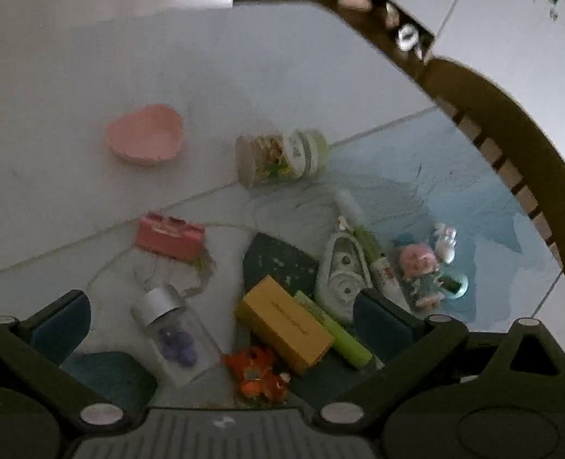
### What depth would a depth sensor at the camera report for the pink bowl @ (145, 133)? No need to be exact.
about 35 cm

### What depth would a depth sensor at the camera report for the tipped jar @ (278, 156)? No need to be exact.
about 35 cm

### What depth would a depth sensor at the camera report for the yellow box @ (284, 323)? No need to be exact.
about 29 cm

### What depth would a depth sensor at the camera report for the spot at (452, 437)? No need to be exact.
about 6 cm

